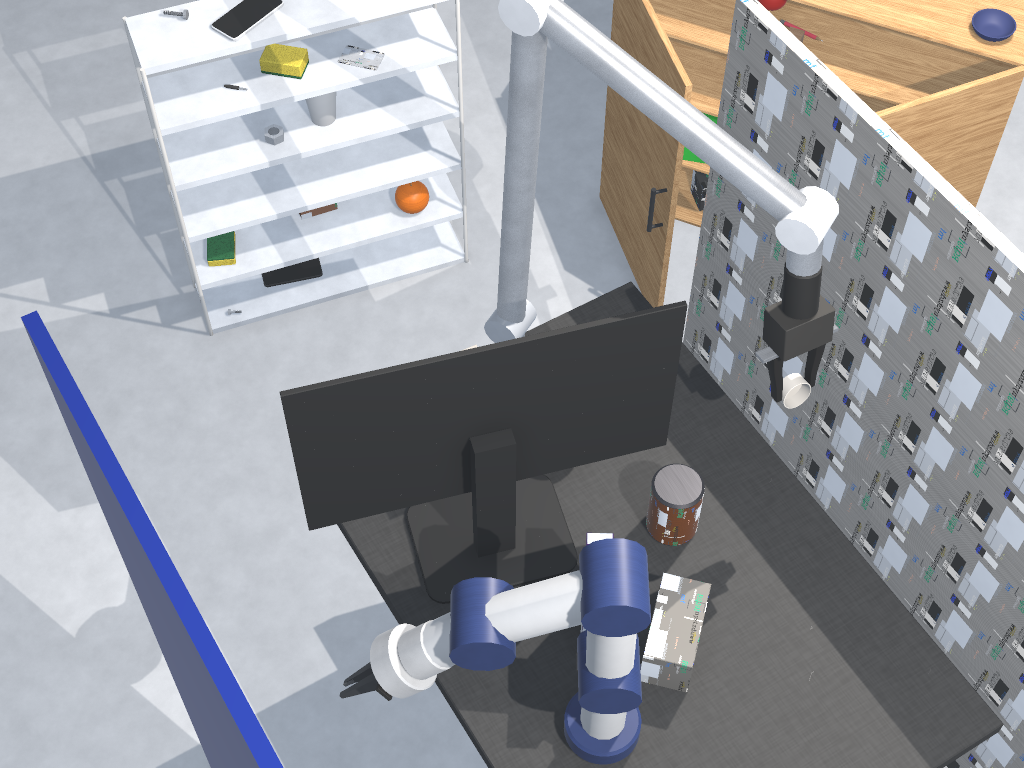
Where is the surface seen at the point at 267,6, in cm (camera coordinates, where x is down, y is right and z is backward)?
(-73.8, -47.8, -297.0)

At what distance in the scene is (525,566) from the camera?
214.1 cm

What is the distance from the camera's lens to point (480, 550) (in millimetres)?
2135

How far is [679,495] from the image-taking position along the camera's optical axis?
209.3cm

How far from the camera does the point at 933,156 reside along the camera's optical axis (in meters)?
3.084

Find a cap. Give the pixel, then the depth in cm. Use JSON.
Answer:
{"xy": [795, 390], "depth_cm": 202.7}

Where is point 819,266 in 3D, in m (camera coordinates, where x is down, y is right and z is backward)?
(-0.142, 0.372, -1.838)

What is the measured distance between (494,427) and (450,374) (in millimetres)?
146

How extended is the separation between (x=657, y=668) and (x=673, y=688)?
0.179 feet

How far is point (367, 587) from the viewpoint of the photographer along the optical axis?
124.53 inches

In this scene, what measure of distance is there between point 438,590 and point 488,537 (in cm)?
10.3

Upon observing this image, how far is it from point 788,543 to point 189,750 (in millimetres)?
1375

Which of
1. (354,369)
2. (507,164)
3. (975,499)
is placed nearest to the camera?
(507,164)

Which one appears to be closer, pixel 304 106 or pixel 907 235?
pixel 907 235

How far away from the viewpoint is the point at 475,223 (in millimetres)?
3751

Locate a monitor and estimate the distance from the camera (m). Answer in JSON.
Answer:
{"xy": [486, 441], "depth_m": 1.941}

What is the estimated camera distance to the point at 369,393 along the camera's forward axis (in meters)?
1.810

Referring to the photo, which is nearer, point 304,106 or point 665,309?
point 665,309

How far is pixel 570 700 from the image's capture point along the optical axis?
2001 millimetres
